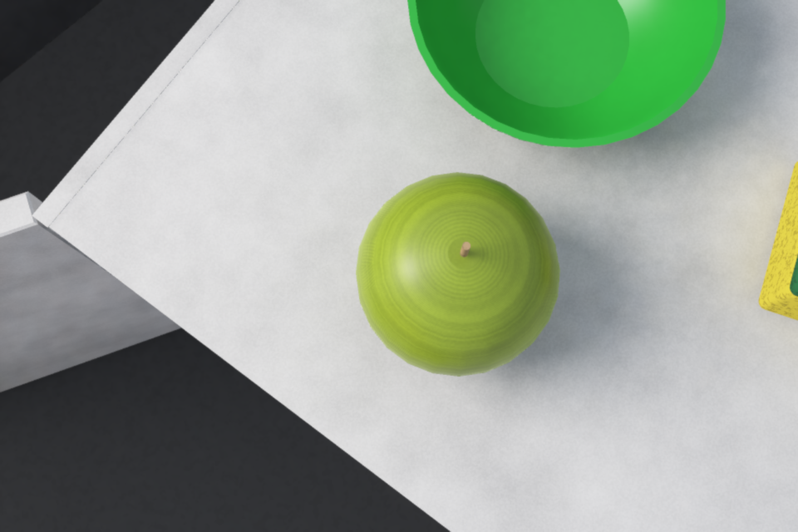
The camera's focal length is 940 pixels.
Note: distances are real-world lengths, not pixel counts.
Q: Distance, point (x=179, y=333) to point (x=747, y=411)?
A: About 38.9 cm.
Q: Distance, point (x=101, y=313) to point (x=66, y=341)?
A: About 4.5 cm.
Q: Distance, point (x=159, y=369) to point (x=478, y=359)?
A: About 36.6 cm.
Q: What's the range from the camera to point (x=76, y=352)?
A: About 58.2 cm.
Q: Point (x=478, y=359) and point (x=101, y=313): which one is nearer to the camera?
A: Point (x=478, y=359).
